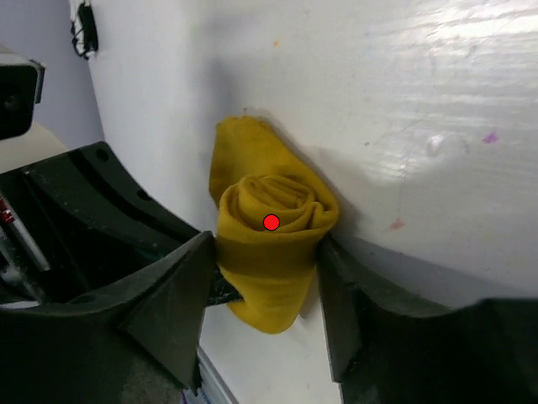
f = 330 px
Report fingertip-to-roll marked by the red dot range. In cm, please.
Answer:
About 1.7 centimeters.
